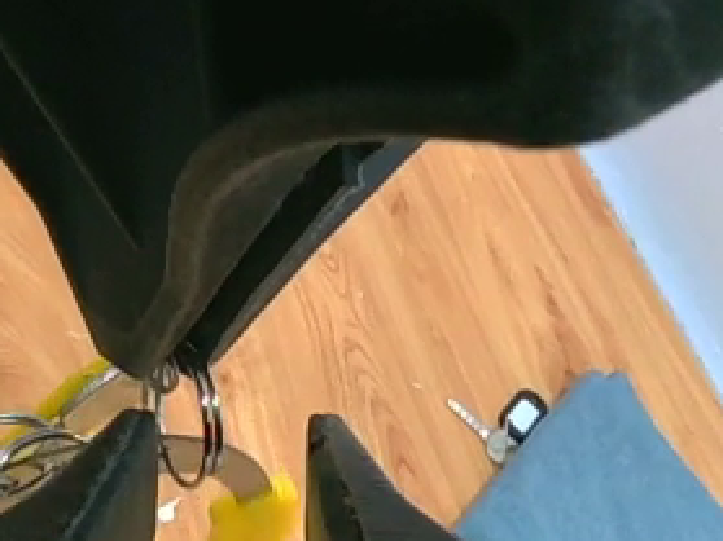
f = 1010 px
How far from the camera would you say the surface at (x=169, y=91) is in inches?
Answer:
Approx. 4.1 in.
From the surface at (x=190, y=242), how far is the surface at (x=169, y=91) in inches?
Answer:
Approx. 0.6 in.
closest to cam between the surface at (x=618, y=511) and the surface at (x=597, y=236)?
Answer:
The surface at (x=618, y=511).
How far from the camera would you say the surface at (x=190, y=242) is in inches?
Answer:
Approx. 4.1 in.
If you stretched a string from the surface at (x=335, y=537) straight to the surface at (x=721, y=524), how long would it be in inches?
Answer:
Approx. 24.2 in.
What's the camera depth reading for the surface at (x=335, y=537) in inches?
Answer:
Approx. 3.8 in.
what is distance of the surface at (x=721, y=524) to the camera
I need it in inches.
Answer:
Approx. 25.6 in.
